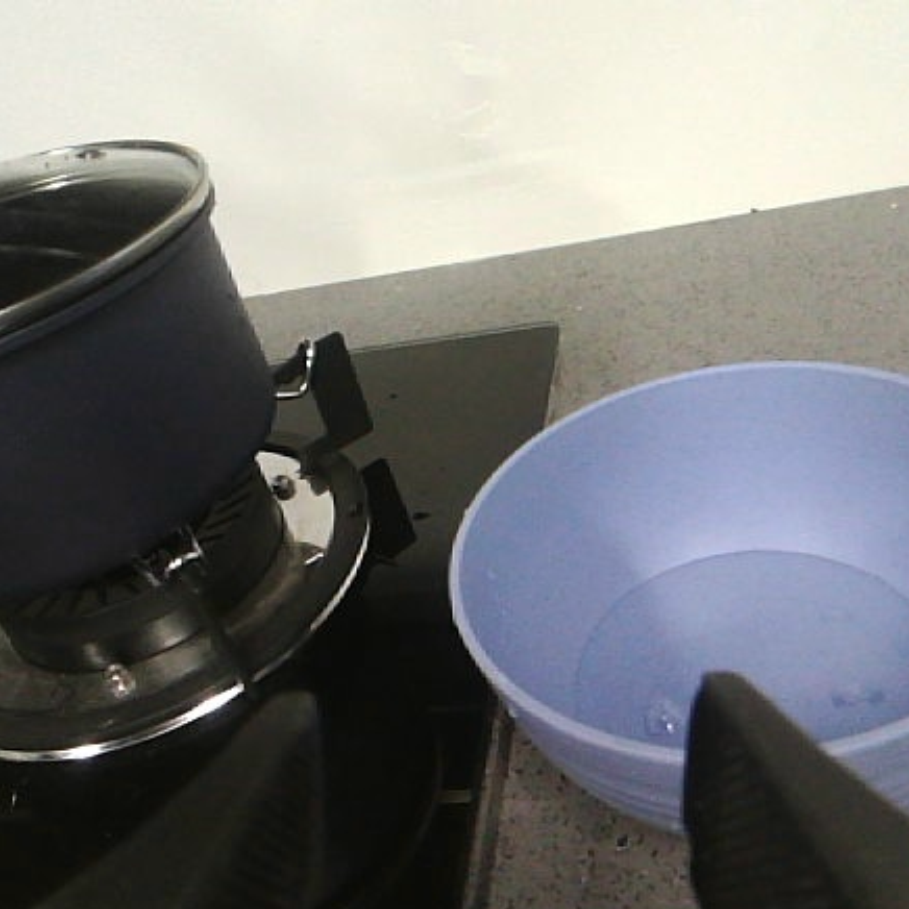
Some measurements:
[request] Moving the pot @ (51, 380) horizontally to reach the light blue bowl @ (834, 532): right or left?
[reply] Right.
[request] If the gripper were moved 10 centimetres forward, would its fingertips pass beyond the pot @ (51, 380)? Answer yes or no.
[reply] No.
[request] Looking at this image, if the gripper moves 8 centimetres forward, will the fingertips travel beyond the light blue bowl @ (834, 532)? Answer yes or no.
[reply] No.
